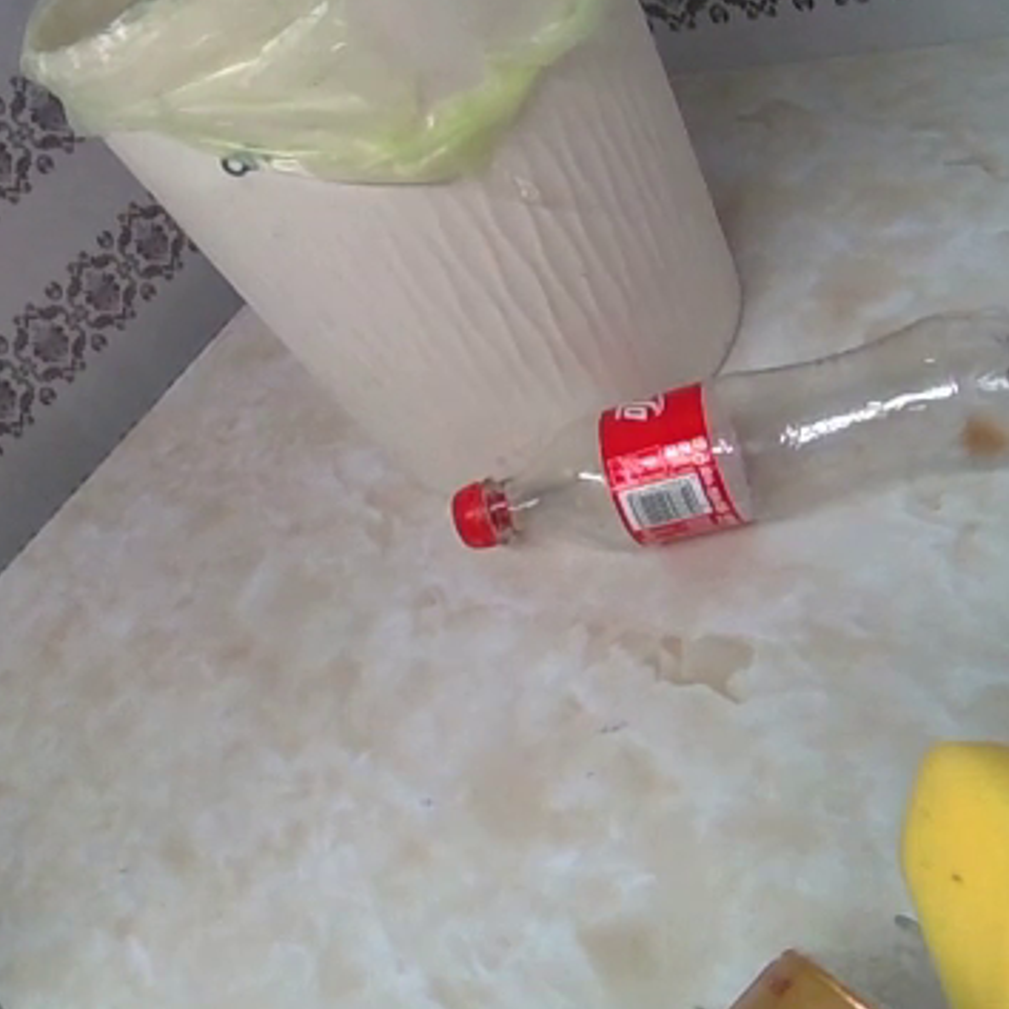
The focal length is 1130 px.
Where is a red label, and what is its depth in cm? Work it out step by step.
Pixel: (671, 466)
Edge pixels: (645, 404), (685, 535)
Apparent span = sqrt((685 - 645)^2 + (535 - 404)^2) = 137 px
Real span: about 5.7 cm
Depth = focal length * real span / apparent span = 1130 * 5.7 / 137 = 47.0 cm
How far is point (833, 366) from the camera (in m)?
0.450
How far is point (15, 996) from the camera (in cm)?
50.7
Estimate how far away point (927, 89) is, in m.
0.629
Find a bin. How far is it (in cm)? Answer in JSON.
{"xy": [431, 255], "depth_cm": 46.4}
